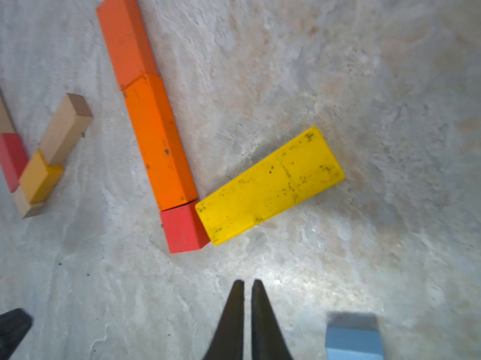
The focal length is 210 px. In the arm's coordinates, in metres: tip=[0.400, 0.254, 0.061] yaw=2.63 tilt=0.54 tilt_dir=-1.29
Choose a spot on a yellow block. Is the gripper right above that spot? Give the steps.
Yellow block: at (269, 185)
Spot straight below the gripper: (280, 247)
Offset right in the picture ≈ -0.003 m
Offset up in the picture ≈ 0.041 m
Picture right, in the arm's axes = (cos(yaw), sin(yaw)) = (cos(2.63), sin(2.63)) = (-0.872, 0.490)
Picture up, in the arm's axes = (-sin(yaw), cos(yaw)) = (-0.490, -0.872)
Move = offset right × picture right + offset up × picture up = -0.003 × (-0.872, 0.490) + 0.041 × (-0.490, -0.872) = (-0.017, -0.037) m
Goal = tip + move = (0.400, 0.254) + (-0.017, -0.037) = (0.383, 0.217) m
Length of the move = √((-0.017)² + (-0.037)²) = 0.041 m
Lined up (within 0.02 m)? 0.041 ≥ 0.02, so no
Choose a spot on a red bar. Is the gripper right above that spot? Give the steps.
Red bar: at (10, 160)
Spot straight below the gripper: (280, 247)
Offset right in the picture ≈ -0.312 m
Offset up in the picture ≈ 0.046 m
Picture right, in the arm's axes = (cos(yaw), sin(yaw)) = (cos(2.63), sin(2.63)) = (-0.872, 0.490)
Picture up, in the arm's axes = (-sin(yaw), cos(yaw)) = (-0.490, -0.872)
Move = offset right × picture right + offset up × picture up = -0.312 × (-0.872, 0.490) + 0.046 × (-0.490, -0.872) = (0.250, -0.193) m
Goal = tip + move = (0.400, 0.254) + (0.250, -0.193) = (0.650, 0.061) m
Length of the move = √(0.250² + (-0.193)²) = 0.316 m
Lined up (within 0.02 m)? 0.316 ≥ 0.02, so no
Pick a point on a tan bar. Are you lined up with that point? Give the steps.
Tan bar: at (65, 130)
Spot straight below the gripper: (280, 247)
Offset right in the picture ≈ -0.198 m
Offset up in the picture ≈ 0.076 m
Picture right, in the arm's axes = (cos(yaw), sin(yaw)) = (cos(2.63), sin(2.63)) = (-0.872, 0.490)
Picture up, in the arm's axes = (-sin(yaw), cos(yaw)) = (-0.490, -0.872)
Move = offset right × picture right + offset up × picture up = -0.198 × (-0.872, 0.490) + 0.076 × (-0.490, -0.872) = (0.135, -0.163) m
Goal = tip + move = (0.400, 0.254) + (0.135, -0.163) = (0.535, 0.091) m
Length of the move = √(0.135² + (-0.163)²) = 0.212 m
Lined up (within 0.02 m)? 0.212 ≥ 0.02, so no
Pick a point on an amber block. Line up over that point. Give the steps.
Amber block: at (40, 175)
Spot straight below the gripper: (280, 247)
Offset right in the picture ≈ -0.251 m
Offset up in the picture ≈ 0.033 m
Picture right, in the arm's axes = (cos(yaw), sin(yaw)) = (cos(2.63), sin(2.63)) = (-0.872, 0.490)
Picture up, in the arm's axes = (-sin(yaw), cos(yaw)) = (-0.490, -0.872)
Move = offset right × picture right + offset up × picture up = -0.251 × (-0.872, 0.490) + 0.033 × (-0.490, -0.872) = (0.203, -0.152) m
Goal = tip + move = (0.400, 0.254) + (0.203, -0.152) = (0.603, 0.102) m
Length of the move = √(0.203² + (-0.152)²) = 0.254 m
Already lined up (within 0.02 m)? 0.254 ≥ 0.02, so no
